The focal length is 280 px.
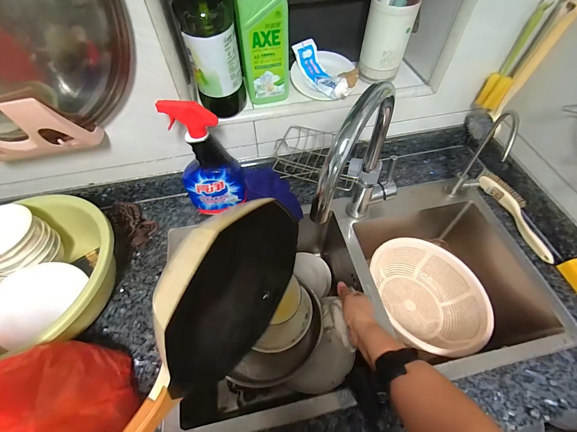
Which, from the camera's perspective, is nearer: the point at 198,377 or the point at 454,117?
the point at 198,377

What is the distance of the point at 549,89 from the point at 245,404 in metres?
0.94

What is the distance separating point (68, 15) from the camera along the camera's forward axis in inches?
14.99

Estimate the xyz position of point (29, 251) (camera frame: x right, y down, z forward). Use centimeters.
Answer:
(-47.3, 6.5, 51.5)

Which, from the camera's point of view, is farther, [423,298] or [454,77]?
[423,298]

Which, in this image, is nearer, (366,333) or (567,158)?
(366,333)

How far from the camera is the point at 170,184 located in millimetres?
682

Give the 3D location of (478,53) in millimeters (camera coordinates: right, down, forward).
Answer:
(405, -347, 600)

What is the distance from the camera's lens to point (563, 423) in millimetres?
952

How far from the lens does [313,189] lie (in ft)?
2.35

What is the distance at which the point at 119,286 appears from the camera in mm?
579

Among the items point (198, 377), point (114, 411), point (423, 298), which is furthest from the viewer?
point (423, 298)

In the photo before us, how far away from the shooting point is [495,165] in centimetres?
71.3

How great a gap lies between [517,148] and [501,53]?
218 mm

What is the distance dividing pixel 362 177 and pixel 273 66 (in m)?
0.28

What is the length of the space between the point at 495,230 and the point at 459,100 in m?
0.33

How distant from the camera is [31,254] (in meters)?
0.52

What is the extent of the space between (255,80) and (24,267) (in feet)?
1.81

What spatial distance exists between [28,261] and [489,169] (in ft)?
3.40

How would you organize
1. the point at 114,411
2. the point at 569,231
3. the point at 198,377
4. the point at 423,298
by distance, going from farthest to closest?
the point at 423,298
the point at 569,231
the point at 198,377
the point at 114,411

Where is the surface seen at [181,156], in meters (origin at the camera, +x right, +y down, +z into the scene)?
(-0.249, -0.139, 0.654)

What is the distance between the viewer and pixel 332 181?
331 mm

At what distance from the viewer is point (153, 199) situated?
71.0 centimetres
